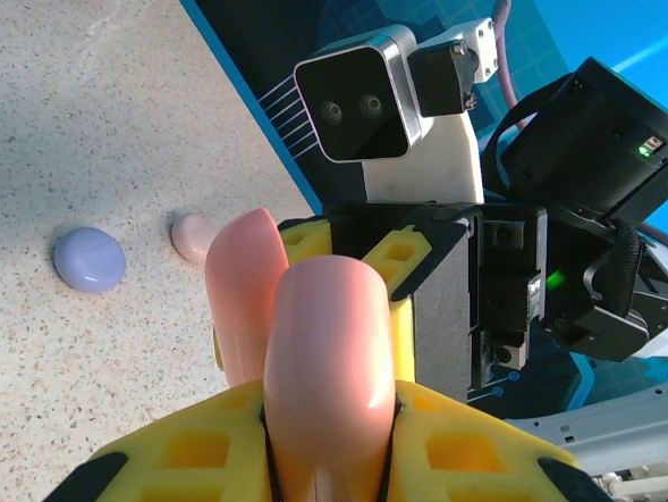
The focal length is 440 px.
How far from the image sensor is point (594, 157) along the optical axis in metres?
0.19

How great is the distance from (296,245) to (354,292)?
0.301 ft

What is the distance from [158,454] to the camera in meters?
0.07

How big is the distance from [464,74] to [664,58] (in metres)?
0.59

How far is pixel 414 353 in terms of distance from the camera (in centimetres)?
11.8

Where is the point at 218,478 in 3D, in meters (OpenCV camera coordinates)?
(-0.016, 0.032, 0.061)

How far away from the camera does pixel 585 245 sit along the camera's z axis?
225mm

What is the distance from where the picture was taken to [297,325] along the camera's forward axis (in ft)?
0.22

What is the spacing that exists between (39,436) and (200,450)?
0.24 metres

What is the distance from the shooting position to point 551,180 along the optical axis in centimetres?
20.0

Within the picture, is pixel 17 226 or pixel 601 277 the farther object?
pixel 17 226

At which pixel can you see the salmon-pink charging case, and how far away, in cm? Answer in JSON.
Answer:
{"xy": [331, 358], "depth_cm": 6.4}

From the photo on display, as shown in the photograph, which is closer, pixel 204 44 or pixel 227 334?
pixel 227 334

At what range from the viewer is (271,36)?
27.24 inches

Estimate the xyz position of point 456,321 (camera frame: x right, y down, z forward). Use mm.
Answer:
(37, 22, 136)

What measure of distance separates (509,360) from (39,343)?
0.27 metres

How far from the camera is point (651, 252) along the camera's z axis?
273 mm

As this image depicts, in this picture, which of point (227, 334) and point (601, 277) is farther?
point (601, 277)
